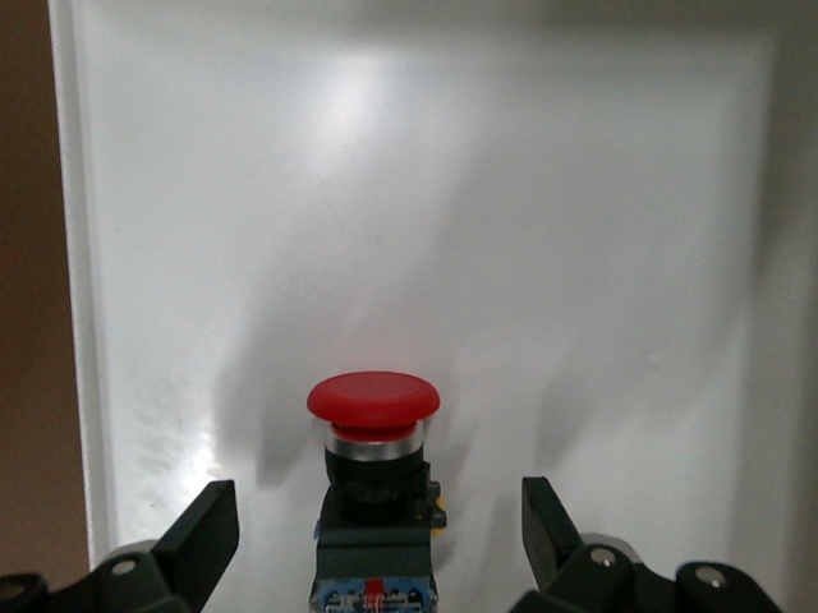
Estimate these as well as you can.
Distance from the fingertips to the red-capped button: 0.042 metres.
